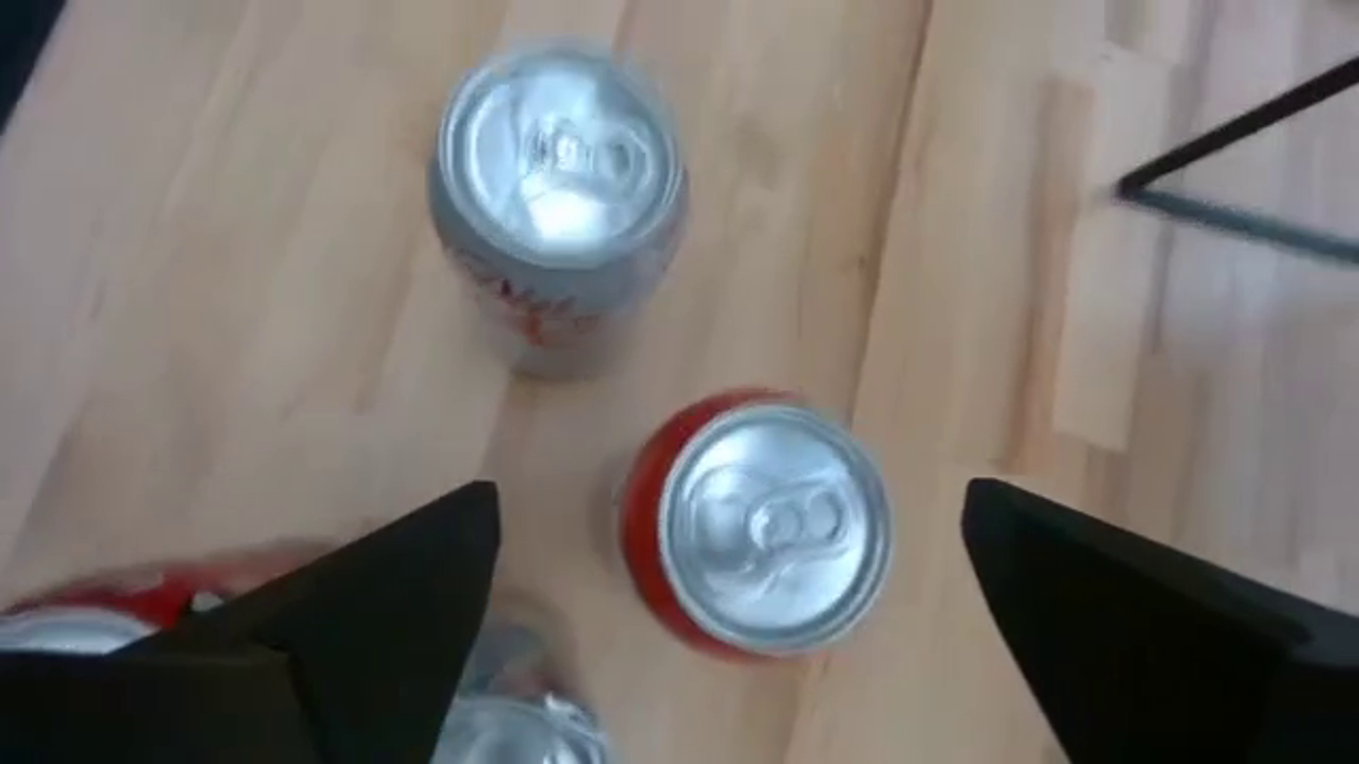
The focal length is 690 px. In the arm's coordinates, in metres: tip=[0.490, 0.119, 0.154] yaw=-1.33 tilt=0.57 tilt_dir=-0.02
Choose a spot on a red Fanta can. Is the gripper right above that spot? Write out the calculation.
Red Fanta can: at (769, 529)
Where the gripper would land: (697, 508)
Offset right in the picture ≈ 0.015 m
Offset up in the picture ≈ -0.005 m
Picture right, in the arm's axes = (cos(yaw), sin(yaw)) = (cos(-1.33), sin(-1.33)) = (0.238, -0.971)
Picture up, in the arm's axes = (-sin(yaw), cos(yaw)) = (0.971, 0.238)
Move = offset right × picture right + offset up × picture up = 0.015 × (0.238, -0.971) + (-0.005) × (0.971, 0.238) = (-0.001, -0.016) m
Goal = tip + move = (0.490, 0.119) + (-0.001, -0.016) = (0.489, 0.103) m
Length of the move = √((-0.001)² + (-0.016)²) = 0.016 m
Lined up (within 0.02 m)? 0.016 < 0.02, so yes
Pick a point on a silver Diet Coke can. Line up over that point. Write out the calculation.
Silver Diet Coke can: at (557, 181)
Where the gripper would land: (697, 508)
Offset right in the picture ≈ -0.031 m
Offset up in the picture ≈ 0.069 m
Picture right, in the arm's axes = (cos(yaw), sin(yaw)) = (cos(-1.33), sin(-1.33)) = (0.238, -0.971)
Picture up, in the arm's axes = (-sin(yaw), cos(yaw)) = (0.971, 0.238)
Move = offset right × picture right + offset up × picture up = -0.031 × (0.238, -0.971) + 0.069 × (0.971, 0.238) = (0.060, 0.047) m
Goal = tip + move = (0.490, 0.119) + (0.060, 0.047) = (0.550, 0.166) m
Length of the move = √(0.060² + 0.047²) = 0.076 m
Lined up to begin with (within 0.02 m)? 0.076 ≥ 0.02, so no
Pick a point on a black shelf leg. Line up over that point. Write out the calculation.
Black shelf leg: at (1253, 122)
Where the gripper would land: (697, 508)
Offset right in the picture ≈ 0.241 m
Offset up in the picture ≈ 0.155 m
Picture right, in the arm's axes = (cos(yaw), sin(yaw)) = (cos(-1.33), sin(-1.33)) = (0.238, -0.971)
Picture up, in the arm's axes = (-sin(yaw), cos(yaw)) = (0.971, 0.238)
Move = offset right × picture right + offset up × picture up = 0.241 × (0.238, -0.971) + 0.155 × (0.971, 0.238) = (0.208, -0.197) m
Goal = tip + move = (0.490, 0.119) + (0.208, -0.197) = (0.698, -0.078) m
Length of the move = √(0.208² + (-0.197)²) = 0.286 m
Lined up to begin with (within 0.02 m)? 0.286 ≥ 0.02, so no
